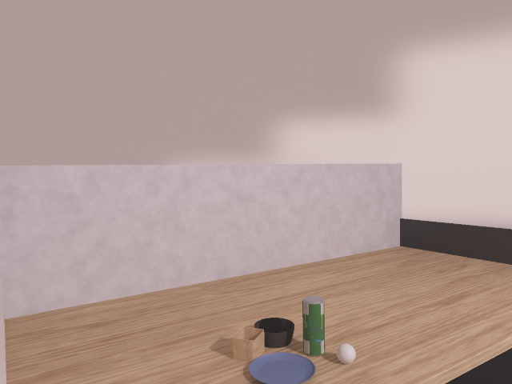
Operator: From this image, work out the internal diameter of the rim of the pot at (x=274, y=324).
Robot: About 10.4 cm
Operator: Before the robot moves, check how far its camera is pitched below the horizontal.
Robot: About 3 degrees
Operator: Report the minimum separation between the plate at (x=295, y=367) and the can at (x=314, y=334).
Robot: About 2.8 cm
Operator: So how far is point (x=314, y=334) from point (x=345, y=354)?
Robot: About 8.1 cm
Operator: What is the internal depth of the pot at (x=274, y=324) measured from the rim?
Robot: About 3.8 cm
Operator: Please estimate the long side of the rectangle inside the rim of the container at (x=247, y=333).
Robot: About 6.7 cm
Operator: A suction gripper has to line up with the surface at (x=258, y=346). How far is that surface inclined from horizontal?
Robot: About 90 degrees
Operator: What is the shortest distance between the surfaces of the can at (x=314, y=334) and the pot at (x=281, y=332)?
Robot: About 3.8 cm
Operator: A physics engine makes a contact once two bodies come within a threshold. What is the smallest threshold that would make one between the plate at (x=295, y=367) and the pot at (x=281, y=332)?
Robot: About 4.6 cm
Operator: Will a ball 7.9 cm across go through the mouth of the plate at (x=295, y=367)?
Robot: Yes
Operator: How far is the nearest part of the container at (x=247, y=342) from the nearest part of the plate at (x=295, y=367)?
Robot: About 0.8 cm
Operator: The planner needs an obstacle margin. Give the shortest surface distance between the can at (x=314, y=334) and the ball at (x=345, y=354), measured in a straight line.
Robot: About 3.8 cm
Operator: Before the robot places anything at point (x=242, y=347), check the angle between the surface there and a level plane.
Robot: About 90 degrees
